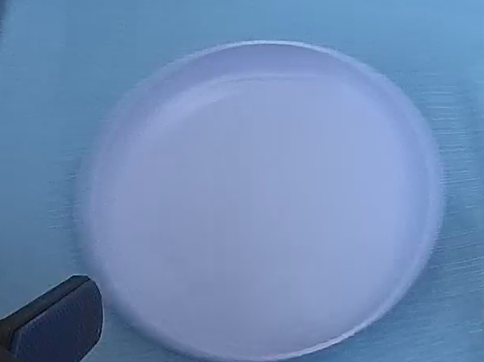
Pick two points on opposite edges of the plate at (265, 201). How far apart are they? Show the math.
True span ≈ 21.1 cm
Edges: (76, 202), (445, 202)
Apparent span = 445 − 76 = 369 px
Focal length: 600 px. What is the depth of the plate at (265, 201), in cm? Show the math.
Depth = focal length × true span / apparent span = 600 × 21.1 / 369 = 34.3 cm
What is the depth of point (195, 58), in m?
0.384
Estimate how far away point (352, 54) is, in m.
0.409
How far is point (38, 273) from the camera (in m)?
0.329
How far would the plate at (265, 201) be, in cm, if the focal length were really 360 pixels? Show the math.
Depth = focal length × true span / apparent span = 360 × 21.1 / 369 = 20.6 cm
